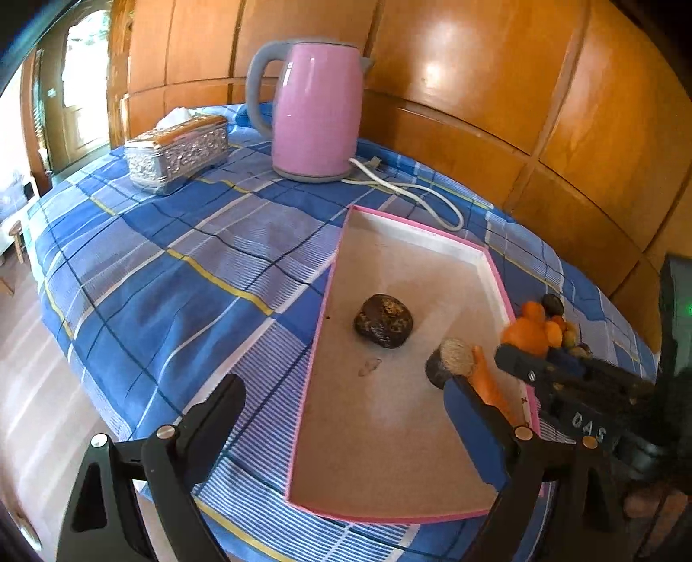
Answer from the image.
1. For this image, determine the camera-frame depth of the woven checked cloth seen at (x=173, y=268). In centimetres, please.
around 23.1 centimetres
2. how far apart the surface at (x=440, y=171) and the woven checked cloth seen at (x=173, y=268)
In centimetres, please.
around 51.0 centimetres
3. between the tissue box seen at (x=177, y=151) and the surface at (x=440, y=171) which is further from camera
the surface at (x=440, y=171)
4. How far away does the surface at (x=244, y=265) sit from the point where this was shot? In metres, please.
around 0.250 metres
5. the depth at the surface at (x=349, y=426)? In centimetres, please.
around 16.7 centimetres
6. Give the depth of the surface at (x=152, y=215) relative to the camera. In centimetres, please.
around 28.9 centimetres
